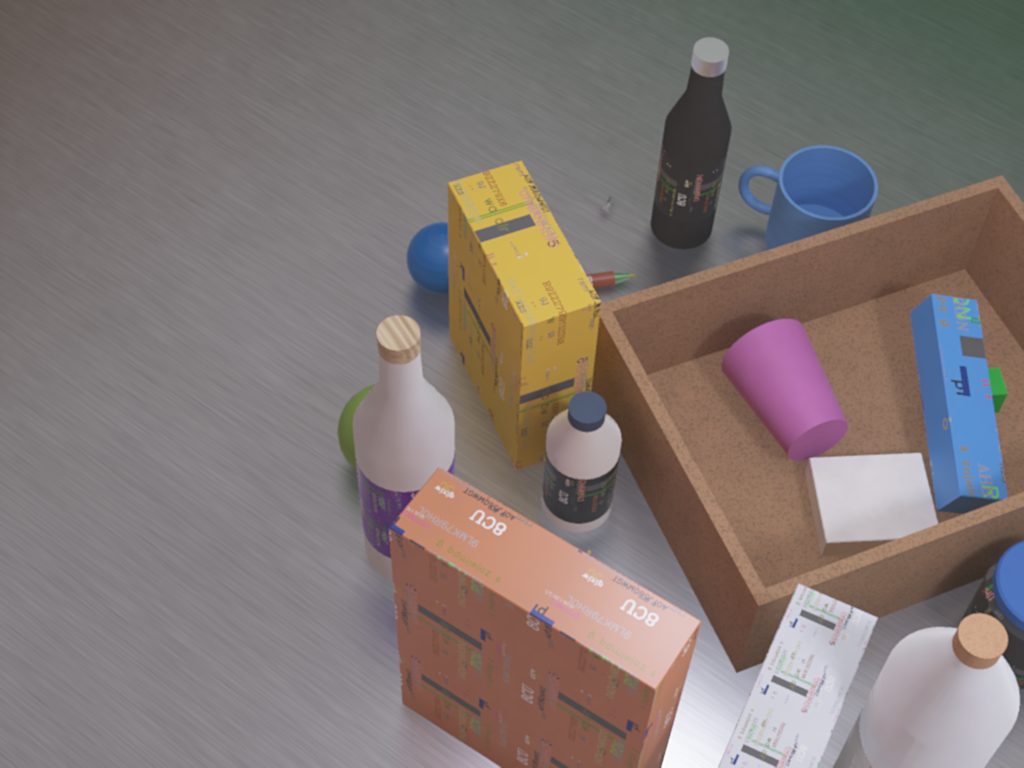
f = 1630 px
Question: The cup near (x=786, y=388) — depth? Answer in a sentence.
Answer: The camera sees the cup near (x=786, y=388) at a depth of 1.38 meters.

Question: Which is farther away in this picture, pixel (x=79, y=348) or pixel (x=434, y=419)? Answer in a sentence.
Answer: As for pixel (x=79, y=348) and pixel (x=434, y=419), the farther away is pixel (x=79, y=348).

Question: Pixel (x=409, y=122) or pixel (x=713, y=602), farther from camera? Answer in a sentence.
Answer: Of pixel (x=409, y=122) and pixel (x=713, y=602), the one sitting further away is pixel (x=409, y=122).

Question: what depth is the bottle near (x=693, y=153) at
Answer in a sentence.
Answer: The image puts the bottle near (x=693, y=153) at a depth of 1.45 meters.

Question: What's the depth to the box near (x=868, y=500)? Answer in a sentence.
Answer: From the viewpoint of this photo, the box near (x=868, y=500) is 1.38 meters away.

